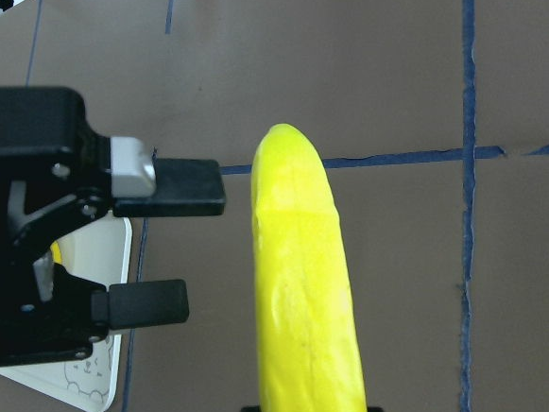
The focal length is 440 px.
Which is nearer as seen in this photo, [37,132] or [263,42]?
[37,132]

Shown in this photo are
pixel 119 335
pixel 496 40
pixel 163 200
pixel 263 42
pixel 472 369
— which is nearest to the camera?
pixel 163 200

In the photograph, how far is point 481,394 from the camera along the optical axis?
33.4cm

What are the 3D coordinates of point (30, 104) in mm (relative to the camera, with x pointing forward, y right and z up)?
(140, -79, 33)

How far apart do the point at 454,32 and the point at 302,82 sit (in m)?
0.156

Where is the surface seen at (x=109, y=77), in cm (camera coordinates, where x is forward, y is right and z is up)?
(68.3, -26.0, 20.3)

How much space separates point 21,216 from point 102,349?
498 millimetres

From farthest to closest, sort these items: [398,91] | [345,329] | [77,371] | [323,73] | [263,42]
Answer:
1. [77,371]
2. [263,42]
3. [323,73]
4. [398,91]
5. [345,329]

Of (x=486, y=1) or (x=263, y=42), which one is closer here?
(x=486, y=1)

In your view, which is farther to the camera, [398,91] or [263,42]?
[263,42]

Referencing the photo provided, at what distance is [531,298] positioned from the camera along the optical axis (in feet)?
1.062

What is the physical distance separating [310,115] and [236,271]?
18.7cm

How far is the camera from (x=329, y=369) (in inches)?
4.65

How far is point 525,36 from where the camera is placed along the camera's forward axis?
1.146ft

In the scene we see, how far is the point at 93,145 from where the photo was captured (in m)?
0.151

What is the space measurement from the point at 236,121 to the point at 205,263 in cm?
17.1

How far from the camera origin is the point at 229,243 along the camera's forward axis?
1.626 feet

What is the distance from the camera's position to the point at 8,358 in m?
0.204

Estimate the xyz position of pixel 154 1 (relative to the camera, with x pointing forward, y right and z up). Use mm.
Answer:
(643, -179, 305)

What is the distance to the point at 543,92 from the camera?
33.7 centimetres

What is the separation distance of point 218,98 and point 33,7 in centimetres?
60.7

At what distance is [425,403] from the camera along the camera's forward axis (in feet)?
1.165

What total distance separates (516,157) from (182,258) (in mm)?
372
